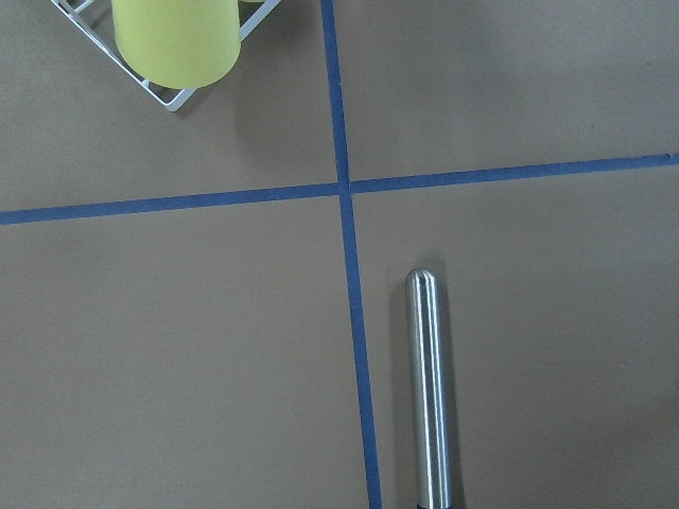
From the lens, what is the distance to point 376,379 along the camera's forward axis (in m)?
0.383

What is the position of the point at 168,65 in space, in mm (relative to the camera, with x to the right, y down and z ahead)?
(-101, -114, 291)

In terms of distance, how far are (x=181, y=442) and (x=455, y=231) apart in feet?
0.878

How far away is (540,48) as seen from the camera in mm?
402

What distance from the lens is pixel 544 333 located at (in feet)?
1.278

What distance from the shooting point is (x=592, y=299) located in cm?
39.2

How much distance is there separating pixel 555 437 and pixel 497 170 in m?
0.215

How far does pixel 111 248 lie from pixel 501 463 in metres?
0.346

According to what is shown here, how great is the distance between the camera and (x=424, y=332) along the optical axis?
1.224ft

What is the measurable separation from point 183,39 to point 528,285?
0.988 feet

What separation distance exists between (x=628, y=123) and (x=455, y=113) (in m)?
0.142

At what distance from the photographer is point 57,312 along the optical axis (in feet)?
1.244

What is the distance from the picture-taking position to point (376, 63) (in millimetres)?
397

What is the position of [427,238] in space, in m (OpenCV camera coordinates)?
(0.069, -0.015, 0.391)

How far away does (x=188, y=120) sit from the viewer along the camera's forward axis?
1.280 feet

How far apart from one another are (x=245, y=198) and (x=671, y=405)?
37.4cm

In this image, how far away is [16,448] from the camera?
0.373 metres

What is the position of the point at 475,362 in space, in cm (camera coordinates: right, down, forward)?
(10.6, 8.2, 38.7)
